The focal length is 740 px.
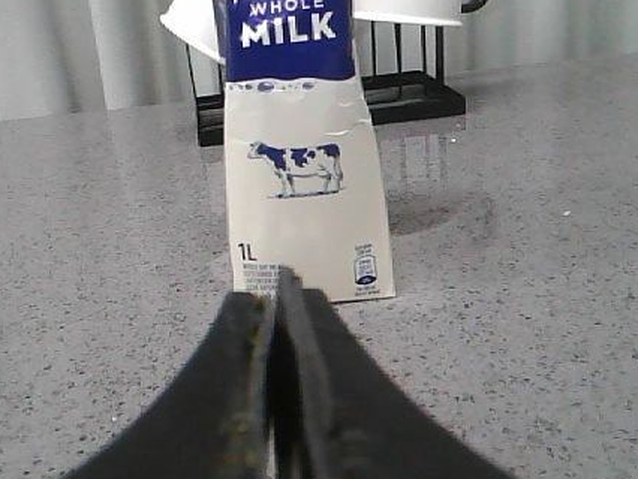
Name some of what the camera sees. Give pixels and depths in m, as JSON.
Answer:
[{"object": "milk", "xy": [292, 81], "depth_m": 0.288}]

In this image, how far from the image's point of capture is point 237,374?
0.089 metres

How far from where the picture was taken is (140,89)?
762 mm

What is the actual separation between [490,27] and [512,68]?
49mm

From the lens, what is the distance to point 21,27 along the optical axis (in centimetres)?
71.1

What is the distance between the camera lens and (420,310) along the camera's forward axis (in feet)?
1.109

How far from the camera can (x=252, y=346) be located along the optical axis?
9.6 cm

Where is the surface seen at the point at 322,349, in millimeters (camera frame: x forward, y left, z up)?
(96, 0, -14)

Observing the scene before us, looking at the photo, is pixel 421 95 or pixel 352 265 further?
pixel 421 95

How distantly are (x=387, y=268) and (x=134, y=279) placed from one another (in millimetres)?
136

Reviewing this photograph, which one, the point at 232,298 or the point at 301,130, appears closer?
the point at 232,298

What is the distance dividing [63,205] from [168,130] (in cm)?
18.5

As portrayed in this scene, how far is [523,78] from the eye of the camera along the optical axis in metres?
0.731

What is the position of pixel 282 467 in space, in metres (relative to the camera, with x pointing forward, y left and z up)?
(0.112, 0.006, -0.033)

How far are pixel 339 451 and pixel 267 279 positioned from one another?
264mm

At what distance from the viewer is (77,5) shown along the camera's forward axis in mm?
725

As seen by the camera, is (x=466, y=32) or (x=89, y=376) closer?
(x=89, y=376)

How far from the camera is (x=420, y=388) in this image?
28.6cm
